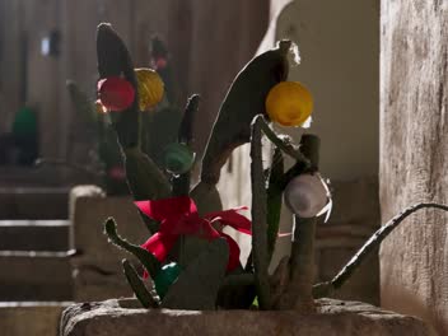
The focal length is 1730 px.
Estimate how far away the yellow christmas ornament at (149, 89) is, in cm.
257.2
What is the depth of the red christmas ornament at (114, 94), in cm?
246.7
